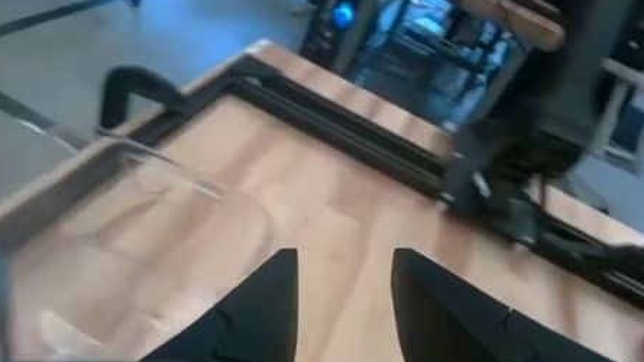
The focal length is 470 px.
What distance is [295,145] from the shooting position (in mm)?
576

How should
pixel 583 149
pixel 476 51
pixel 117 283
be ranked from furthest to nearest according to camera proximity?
pixel 476 51
pixel 583 149
pixel 117 283

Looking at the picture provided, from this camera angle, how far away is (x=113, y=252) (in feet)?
1.241

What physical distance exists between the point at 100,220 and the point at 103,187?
4.1 cm

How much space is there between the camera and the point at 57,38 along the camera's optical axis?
198.0 centimetres

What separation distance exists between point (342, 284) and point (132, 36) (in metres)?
2.123

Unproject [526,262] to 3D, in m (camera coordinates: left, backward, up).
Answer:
(-0.243, -0.562, -0.097)

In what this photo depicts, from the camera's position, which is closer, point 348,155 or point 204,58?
point 348,155

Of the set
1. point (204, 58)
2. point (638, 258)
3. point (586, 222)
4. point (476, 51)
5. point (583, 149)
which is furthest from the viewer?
point (476, 51)

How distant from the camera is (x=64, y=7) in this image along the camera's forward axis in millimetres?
2173

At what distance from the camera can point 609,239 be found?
25.47 inches

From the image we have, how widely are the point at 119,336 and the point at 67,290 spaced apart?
2.14 inches

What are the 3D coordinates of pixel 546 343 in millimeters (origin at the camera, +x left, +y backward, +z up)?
(-31, -65, -22)

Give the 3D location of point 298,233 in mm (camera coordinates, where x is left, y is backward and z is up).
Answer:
(23, -468, -53)

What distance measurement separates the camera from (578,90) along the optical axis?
1.630ft

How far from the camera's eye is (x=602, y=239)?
640 mm

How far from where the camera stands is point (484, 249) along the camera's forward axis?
55.2 cm

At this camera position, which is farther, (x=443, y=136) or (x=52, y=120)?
(x=52, y=120)

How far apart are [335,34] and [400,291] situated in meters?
2.337

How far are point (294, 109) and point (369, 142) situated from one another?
108 mm

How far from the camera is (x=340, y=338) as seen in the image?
39.4 cm

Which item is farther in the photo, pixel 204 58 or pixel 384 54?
pixel 384 54

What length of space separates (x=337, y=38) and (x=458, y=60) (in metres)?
0.859
